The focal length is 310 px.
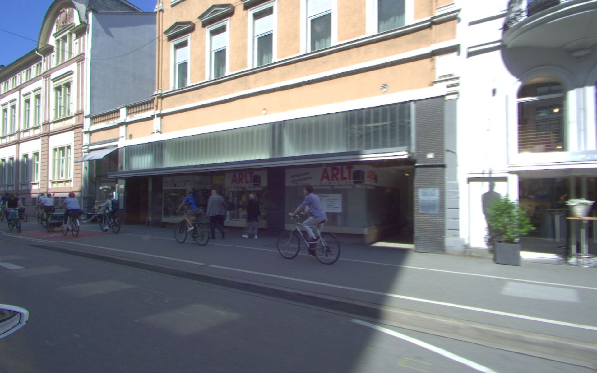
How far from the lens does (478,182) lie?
8276 millimetres

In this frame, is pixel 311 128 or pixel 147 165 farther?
pixel 147 165

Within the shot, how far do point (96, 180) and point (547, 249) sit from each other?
75.8ft

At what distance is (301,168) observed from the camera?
36.2ft

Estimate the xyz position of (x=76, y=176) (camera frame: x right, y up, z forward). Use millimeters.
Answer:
(-14620, 1004, 20098)

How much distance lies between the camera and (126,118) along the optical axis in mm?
17130

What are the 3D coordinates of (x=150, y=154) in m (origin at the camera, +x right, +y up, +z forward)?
(-7.86, 1.89, 16.13)

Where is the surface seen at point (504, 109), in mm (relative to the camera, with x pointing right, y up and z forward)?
(5376, 2088, 7985)

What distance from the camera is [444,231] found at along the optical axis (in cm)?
849

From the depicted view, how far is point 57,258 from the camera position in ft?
26.7

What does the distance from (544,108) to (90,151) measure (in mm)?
23643

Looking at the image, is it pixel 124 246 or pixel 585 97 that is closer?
pixel 585 97

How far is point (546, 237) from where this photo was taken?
937 centimetres

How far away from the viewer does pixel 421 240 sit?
8.71m

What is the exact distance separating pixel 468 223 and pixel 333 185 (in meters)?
4.14

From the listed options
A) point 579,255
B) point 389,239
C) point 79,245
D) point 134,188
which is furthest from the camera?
point 134,188

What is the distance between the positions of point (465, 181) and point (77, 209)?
1409 cm

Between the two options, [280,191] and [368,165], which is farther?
[280,191]

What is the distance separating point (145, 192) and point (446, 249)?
52.9 feet

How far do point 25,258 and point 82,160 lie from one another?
38.8ft

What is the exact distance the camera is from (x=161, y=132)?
50.6 feet

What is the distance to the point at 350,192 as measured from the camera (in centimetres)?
1005

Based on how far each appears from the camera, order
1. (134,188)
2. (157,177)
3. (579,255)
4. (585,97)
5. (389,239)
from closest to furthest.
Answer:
(585,97)
(579,255)
(389,239)
(157,177)
(134,188)
